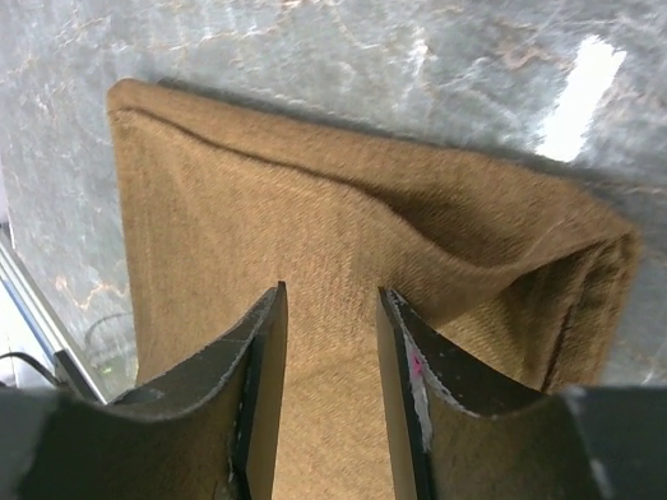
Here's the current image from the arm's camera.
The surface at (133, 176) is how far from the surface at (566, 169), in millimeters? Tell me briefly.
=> The distance is about 215 mm.
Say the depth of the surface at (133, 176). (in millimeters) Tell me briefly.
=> The camera is 261 mm from the surface at (133, 176).
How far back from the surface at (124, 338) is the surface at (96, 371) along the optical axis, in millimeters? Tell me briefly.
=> by 77 mm
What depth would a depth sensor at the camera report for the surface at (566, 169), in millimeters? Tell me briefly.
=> 123 mm, roughly.
